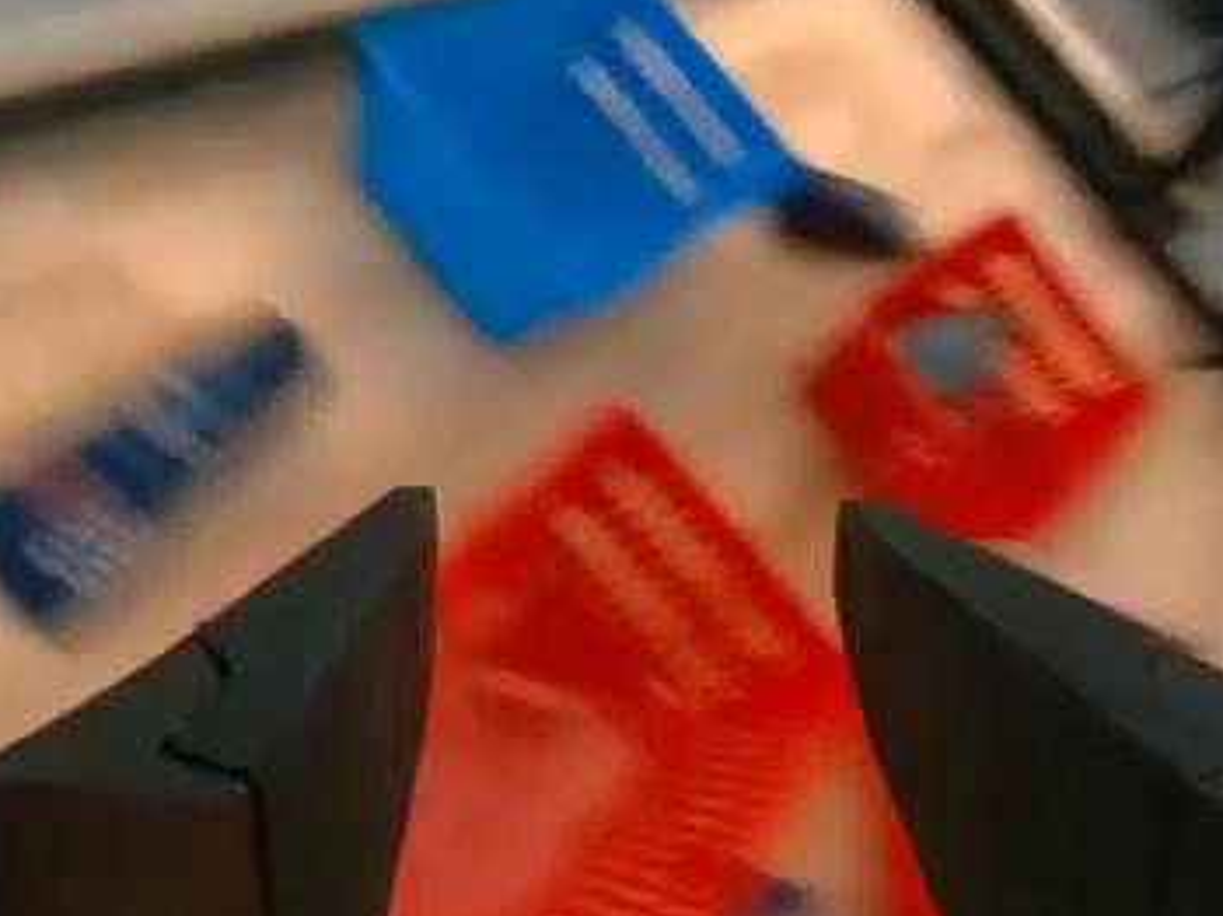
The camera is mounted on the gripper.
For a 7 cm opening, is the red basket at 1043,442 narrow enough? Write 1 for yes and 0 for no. 0
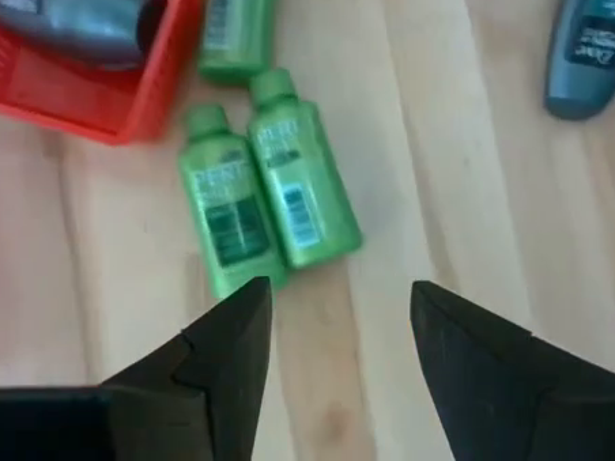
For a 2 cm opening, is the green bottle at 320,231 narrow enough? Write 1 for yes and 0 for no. 0
